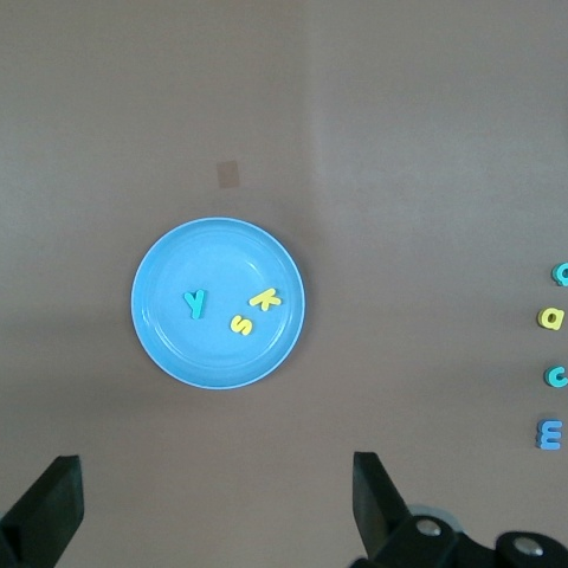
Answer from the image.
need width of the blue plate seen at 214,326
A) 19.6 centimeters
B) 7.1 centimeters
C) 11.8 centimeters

A)

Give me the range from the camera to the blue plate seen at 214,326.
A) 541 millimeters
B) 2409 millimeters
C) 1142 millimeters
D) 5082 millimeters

A)

